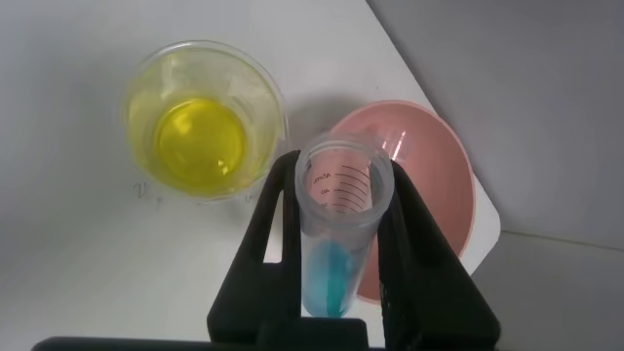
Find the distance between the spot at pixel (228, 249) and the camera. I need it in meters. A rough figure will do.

0.26 m

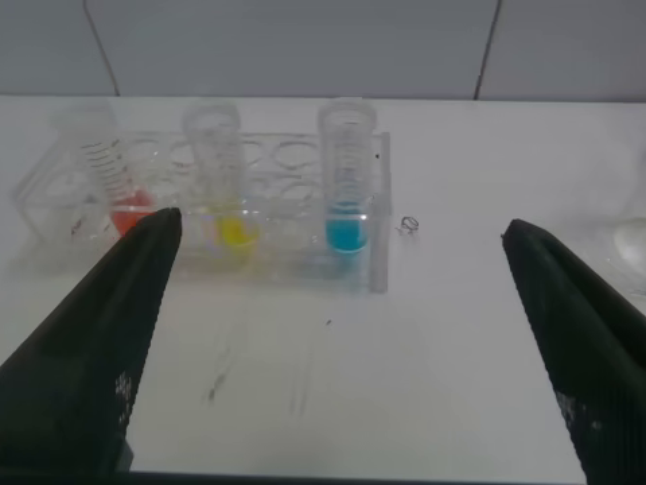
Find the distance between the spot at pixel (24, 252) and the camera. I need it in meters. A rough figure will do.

0.33 m

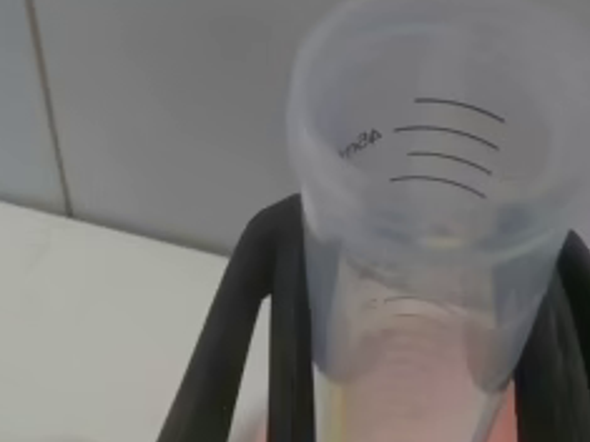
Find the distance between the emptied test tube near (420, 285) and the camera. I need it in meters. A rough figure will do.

0.09 m

